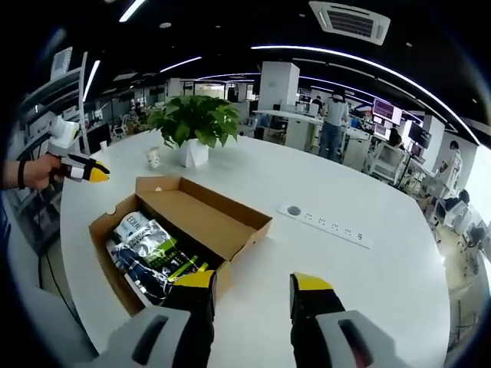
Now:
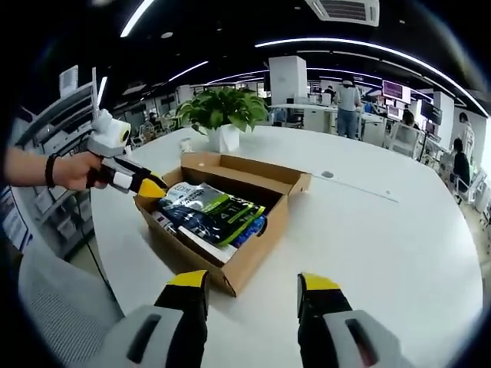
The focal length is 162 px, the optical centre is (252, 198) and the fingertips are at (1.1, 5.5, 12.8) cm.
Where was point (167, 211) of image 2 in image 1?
[115, 252]
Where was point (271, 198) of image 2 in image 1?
[214, 258]
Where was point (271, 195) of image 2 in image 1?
[215, 256]
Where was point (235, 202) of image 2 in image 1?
[179, 253]
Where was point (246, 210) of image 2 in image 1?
[188, 265]
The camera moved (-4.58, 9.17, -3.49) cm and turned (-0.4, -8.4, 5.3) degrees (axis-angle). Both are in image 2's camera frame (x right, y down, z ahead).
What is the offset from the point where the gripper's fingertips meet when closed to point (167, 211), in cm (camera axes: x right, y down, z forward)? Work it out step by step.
In image 1: (115, 252)
Lens distortion: too large to triangulate
Depth ~ 26.7 cm
Right of the camera ~ -15.6 cm
Down from the camera ~ 2.4 cm
From the fingertips = (right, down, depth) - fingertips = (-15.6, 2.4, 26.7) - (1.1, 5.5, 12.8) = (-16.7, -3.1, 13.9) cm
Between the fingers? no
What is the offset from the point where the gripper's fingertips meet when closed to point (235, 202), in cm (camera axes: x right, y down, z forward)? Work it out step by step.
In image 1: (179, 253)
Lens distortion: too large to triangulate
Depth ~ 28.8 cm
Right of the camera = (x - centre x) * depth / focal length = (235 - 252) * 28.8 / 162 = -3.0 cm
Down from the camera = (y - centre y) * depth / focal length = (202 - 198) * 28.8 / 162 = 0.7 cm
From the fingertips = (right, down, depth) - fingertips = (-3.0, 0.7, 28.8) - (1.1, 5.5, 12.8) = (-4.1, -4.8, 16.0) cm
Between the fingers? no
